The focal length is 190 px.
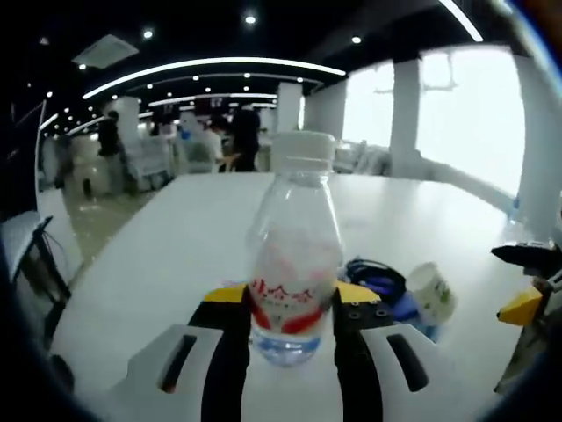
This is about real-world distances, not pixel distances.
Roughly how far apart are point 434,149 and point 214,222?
2793 millimetres

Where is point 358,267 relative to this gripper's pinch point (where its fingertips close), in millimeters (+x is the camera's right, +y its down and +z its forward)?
(130, 61, 184)

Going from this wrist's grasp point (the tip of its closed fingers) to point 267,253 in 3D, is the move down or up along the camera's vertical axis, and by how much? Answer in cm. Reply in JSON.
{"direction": "up", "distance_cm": 2.9}

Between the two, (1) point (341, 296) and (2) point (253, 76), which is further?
(2) point (253, 76)

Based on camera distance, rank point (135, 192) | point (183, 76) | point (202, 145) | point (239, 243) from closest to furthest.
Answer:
point (239, 243) < point (202, 145) < point (135, 192) < point (183, 76)

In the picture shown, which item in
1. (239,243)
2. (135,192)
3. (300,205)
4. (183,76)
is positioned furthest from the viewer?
(183,76)

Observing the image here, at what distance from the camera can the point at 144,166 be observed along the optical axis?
1.980 m

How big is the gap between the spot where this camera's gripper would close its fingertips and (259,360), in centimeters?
14.2

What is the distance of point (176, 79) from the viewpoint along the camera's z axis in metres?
3.384

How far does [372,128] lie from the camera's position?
3253mm

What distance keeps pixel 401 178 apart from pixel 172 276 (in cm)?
148.9

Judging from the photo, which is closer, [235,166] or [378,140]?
[235,166]

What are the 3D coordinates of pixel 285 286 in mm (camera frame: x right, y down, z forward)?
(-1, 38, 82)

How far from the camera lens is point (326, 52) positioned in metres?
2.960

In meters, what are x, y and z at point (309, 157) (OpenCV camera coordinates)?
(0.009, -0.021, 0.079)

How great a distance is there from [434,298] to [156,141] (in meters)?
3.034

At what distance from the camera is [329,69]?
332.3 centimetres

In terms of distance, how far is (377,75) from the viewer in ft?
9.082

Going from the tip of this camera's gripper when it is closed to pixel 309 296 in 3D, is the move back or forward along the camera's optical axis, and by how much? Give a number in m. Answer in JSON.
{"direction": "back", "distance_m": 0.040}

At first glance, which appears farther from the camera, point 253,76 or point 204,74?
point 253,76

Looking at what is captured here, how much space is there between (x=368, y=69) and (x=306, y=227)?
4447mm

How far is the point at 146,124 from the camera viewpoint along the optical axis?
311.0 cm

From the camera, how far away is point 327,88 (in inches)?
182.51

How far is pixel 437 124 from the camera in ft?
5.819

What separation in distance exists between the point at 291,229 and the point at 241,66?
5179mm

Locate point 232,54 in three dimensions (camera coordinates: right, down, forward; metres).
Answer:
(-1.194, -3.216, 2.849)

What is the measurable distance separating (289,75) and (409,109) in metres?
3.520
